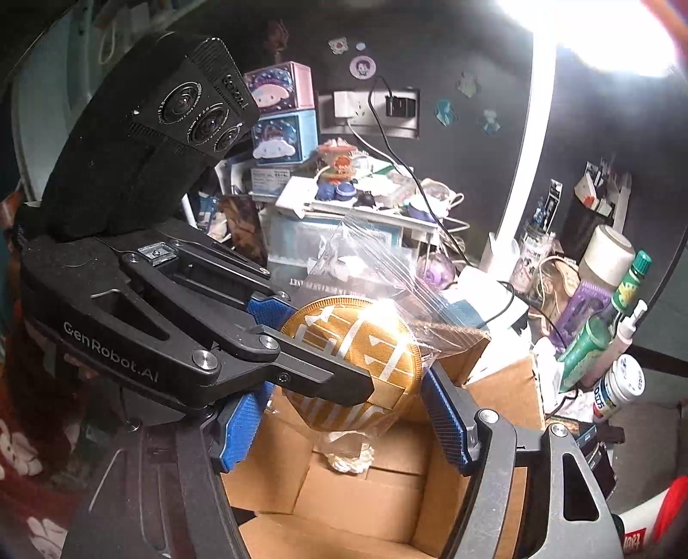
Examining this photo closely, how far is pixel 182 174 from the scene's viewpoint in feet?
0.30

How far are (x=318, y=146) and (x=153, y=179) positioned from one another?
39.4 centimetres

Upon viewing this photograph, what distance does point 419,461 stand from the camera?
0.797 ft

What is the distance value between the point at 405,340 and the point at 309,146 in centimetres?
41.1

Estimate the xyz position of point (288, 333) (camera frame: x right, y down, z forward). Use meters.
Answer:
(-0.025, 0.019, 0.119)

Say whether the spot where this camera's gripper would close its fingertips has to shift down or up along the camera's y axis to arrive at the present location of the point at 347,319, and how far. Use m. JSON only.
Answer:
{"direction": "up", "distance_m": 0.025}

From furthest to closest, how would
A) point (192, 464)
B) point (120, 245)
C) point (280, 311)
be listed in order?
point (280, 311) > point (120, 245) > point (192, 464)

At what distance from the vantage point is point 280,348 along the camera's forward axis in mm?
87

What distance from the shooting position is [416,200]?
1.117ft

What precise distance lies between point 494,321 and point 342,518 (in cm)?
29.4

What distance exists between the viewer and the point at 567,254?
352 mm

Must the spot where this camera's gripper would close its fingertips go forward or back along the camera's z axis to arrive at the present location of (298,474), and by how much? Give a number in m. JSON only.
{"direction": "forward", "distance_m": 0.095}

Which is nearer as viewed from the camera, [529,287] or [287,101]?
[287,101]

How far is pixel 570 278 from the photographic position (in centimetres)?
31.8

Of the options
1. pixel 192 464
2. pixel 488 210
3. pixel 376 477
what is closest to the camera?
pixel 192 464

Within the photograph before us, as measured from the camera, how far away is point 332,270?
390 mm

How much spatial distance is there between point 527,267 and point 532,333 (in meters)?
0.12

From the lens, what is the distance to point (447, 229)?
0.49 meters

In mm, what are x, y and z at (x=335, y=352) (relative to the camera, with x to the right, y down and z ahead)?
(-4, 26, 115)

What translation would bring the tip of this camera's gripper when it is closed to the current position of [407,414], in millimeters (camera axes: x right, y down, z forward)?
(71, 100, 142)

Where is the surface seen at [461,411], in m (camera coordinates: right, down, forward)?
(0.039, 0.039, 0.075)

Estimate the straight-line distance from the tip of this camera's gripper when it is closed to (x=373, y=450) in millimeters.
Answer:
189

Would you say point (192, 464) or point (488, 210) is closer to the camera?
point (192, 464)

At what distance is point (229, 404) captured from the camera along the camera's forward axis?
75 millimetres

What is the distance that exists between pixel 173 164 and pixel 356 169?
394 millimetres

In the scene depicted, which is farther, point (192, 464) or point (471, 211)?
point (471, 211)

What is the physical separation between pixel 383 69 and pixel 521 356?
526 millimetres
